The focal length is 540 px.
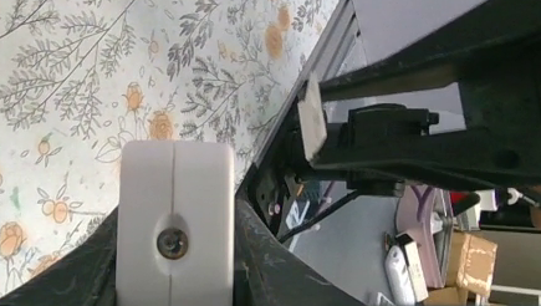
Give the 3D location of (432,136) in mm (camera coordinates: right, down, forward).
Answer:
(62, -7, 219)

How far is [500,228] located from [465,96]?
4772mm

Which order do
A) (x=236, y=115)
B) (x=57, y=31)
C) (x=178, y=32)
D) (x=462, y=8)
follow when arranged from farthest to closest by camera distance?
(x=462, y=8) → (x=236, y=115) → (x=178, y=32) → (x=57, y=31)

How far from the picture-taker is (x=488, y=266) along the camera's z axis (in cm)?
337.7

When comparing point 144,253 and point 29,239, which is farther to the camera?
point 29,239

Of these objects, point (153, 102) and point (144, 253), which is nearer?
point (144, 253)

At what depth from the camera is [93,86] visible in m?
0.345

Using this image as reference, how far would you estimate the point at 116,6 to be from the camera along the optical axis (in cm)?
36.6

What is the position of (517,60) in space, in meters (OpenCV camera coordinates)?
(0.096, -0.037, 0.224)

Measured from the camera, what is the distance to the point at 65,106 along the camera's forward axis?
323 millimetres

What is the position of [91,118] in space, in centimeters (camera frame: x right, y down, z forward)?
(-11.9, -2.3, 34.3)

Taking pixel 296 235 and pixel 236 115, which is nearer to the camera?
pixel 236 115

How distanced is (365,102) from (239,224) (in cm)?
70.7

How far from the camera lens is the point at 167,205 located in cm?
9.4

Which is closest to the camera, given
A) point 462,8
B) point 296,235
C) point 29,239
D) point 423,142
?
point 423,142

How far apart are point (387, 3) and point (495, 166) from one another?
641 mm

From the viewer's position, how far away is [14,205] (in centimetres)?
28.9

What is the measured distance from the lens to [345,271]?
0.763 meters

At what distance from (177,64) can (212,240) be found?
35.3cm

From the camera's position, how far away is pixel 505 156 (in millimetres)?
206

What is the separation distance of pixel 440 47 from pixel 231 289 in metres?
0.154

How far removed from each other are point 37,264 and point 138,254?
0.244m

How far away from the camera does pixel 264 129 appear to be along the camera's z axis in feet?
1.836
